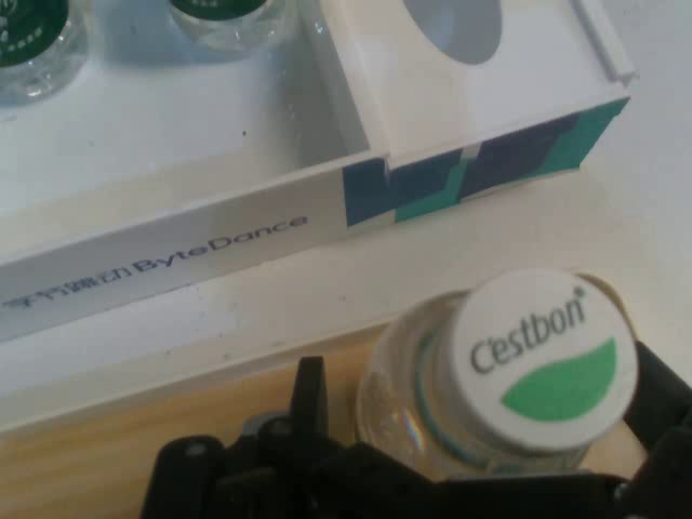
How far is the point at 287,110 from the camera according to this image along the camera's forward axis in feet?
1.116

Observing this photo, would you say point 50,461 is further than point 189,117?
No

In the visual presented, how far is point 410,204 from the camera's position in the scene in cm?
30.4

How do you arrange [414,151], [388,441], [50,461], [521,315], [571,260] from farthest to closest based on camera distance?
1. [571,260]
2. [50,461]
3. [414,151]
4. [388,441]
5. [521,315]

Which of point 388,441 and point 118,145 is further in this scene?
point 118,145

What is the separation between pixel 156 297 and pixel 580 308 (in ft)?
0.757

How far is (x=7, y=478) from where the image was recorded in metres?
0.285

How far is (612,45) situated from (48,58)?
25.7 cm

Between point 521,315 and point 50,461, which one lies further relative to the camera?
point 50,461

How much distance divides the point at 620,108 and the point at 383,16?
4.16 inches

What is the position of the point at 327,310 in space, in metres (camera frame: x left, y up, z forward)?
(0.009, -0.025, 0.311)

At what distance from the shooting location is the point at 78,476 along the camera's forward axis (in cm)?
28.5

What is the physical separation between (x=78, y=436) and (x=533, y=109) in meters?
0.238

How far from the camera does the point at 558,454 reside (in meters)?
0.123

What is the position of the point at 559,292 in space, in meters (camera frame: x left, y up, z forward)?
(-0.041, -0.007, 0.127)

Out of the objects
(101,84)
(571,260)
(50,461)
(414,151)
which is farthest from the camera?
(101,84)

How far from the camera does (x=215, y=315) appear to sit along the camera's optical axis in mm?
310

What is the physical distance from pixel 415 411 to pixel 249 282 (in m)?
0.183

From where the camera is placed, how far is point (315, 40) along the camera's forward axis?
325 millimetres

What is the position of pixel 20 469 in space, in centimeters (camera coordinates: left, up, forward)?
(14.2, -9.2, 28.6)

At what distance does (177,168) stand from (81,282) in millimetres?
85

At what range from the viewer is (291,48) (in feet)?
1.153

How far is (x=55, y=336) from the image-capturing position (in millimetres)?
306
